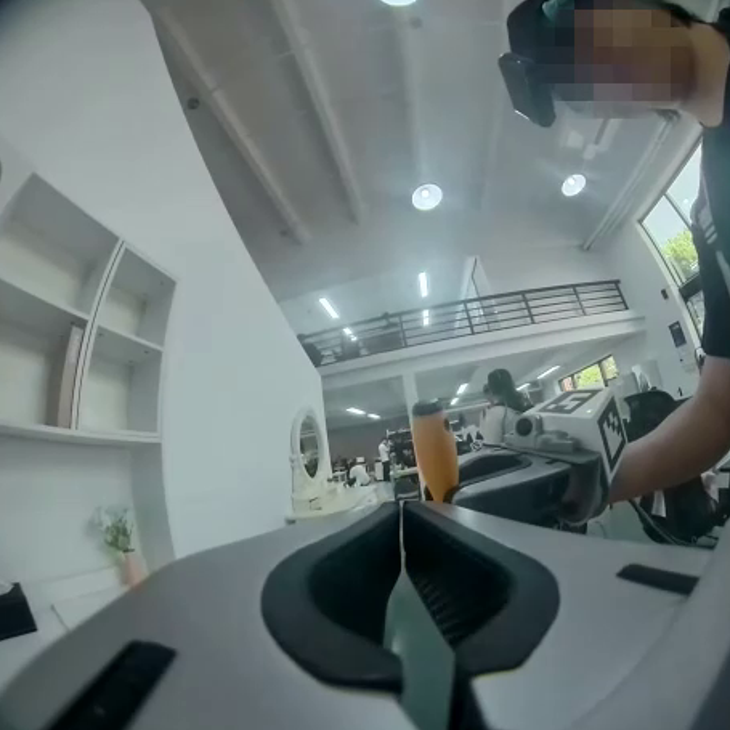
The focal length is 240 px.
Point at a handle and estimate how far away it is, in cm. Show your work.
Pixel: (433, 453)
Endpoints: (414, 454), (455, 448)
Apparent size = √((455 - 414)² + (454 - 448)²) = 41 px
Physical size ≈ 2.7 cm
Depth = focal length · physical size / apparent size = 240 · 2.7 / 41 = 15.8 cm
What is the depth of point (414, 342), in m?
4.763
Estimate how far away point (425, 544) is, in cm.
8.6
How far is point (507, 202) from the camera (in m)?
4.109
